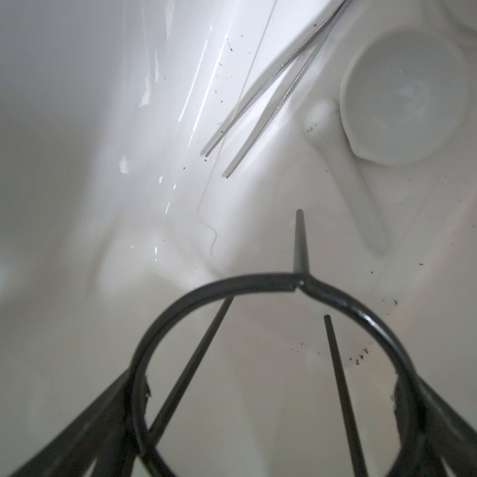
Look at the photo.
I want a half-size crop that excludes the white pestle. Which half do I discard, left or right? right
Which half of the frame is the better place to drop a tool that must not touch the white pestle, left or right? left
